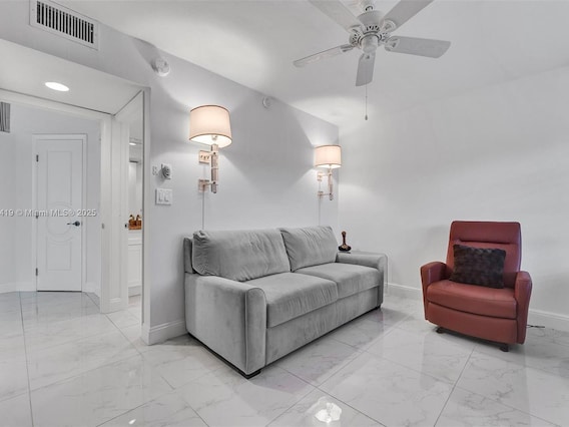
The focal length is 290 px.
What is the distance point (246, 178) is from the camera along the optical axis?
3.05m

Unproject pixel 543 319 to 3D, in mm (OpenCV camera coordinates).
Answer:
(2430, 990, 2648)

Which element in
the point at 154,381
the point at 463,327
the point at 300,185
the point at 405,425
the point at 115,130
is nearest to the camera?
the point at 405,425

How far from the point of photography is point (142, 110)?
8.07 ft

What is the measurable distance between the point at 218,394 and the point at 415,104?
3.55 meters

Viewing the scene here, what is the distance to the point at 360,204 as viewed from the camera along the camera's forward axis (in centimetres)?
405

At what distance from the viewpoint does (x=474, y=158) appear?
10.1 feet

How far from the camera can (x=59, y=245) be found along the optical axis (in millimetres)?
3926

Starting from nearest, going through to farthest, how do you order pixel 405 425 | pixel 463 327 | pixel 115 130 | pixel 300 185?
pixel 405 425 → pixel 463 327 → pixel 115 130 → pixel 300 185

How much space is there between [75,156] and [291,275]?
3443 millimetres

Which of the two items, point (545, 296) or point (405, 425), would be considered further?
point (545, 296)

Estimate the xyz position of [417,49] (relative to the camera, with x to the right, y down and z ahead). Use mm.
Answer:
(823, -1015, 1760)

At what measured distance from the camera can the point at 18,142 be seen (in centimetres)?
394

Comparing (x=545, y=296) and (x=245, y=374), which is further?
(x=545, y=296)

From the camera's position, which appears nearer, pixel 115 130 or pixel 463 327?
pixel 463 327

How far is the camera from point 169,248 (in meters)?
2.43

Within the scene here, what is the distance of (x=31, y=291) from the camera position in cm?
391

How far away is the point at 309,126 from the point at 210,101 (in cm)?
151

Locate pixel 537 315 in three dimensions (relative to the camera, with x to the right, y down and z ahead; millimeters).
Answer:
(2403, 964, 2682)

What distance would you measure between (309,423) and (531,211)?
284cm

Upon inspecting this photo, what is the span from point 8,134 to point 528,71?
20.1 feet

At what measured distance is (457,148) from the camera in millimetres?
3194

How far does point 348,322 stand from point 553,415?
151 cm
